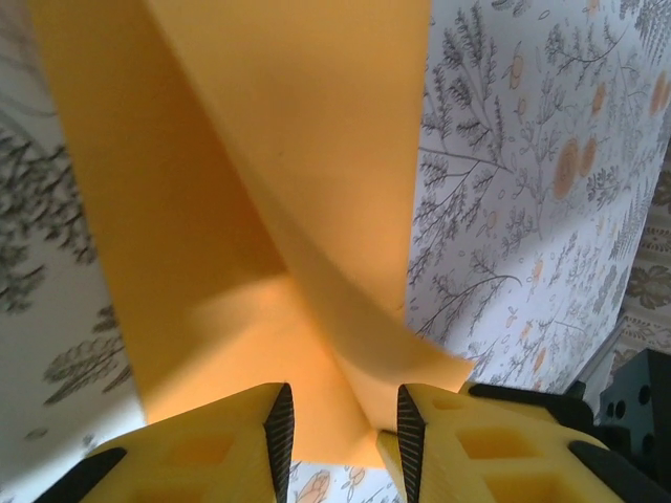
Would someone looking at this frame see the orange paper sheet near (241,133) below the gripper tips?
no
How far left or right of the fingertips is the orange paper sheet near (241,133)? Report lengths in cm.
left: 2.5cm
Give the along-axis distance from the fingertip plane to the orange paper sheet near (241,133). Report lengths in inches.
1.1in
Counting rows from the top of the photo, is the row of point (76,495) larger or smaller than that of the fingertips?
larger
